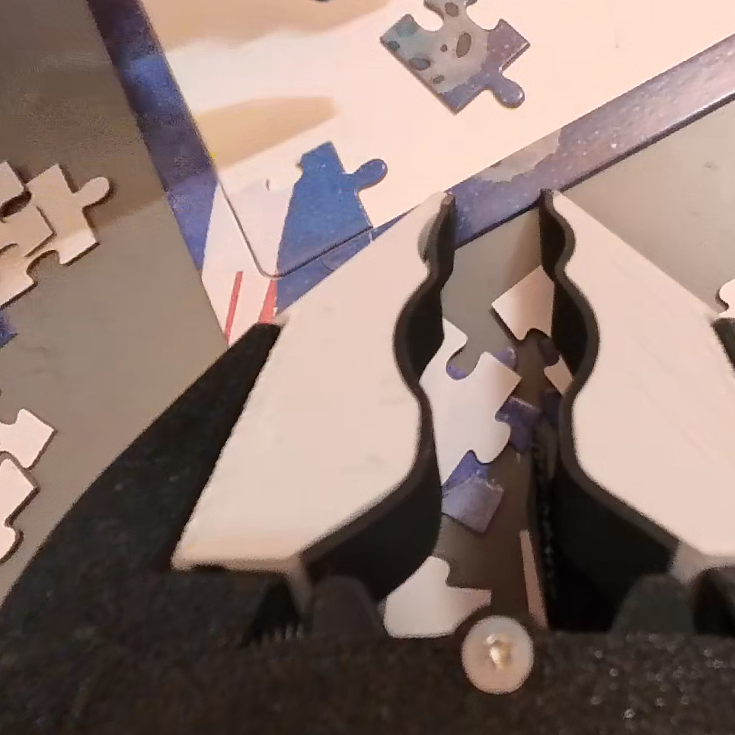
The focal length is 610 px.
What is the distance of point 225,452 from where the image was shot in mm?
82

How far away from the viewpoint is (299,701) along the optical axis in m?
0.056

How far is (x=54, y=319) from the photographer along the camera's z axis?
186 millimetres

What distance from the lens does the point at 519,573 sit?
0.145 meters

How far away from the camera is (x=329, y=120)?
0.535 ft

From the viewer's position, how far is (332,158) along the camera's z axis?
16.3 centimetres

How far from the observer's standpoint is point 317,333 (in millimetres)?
97

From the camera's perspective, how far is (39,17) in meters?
0.193
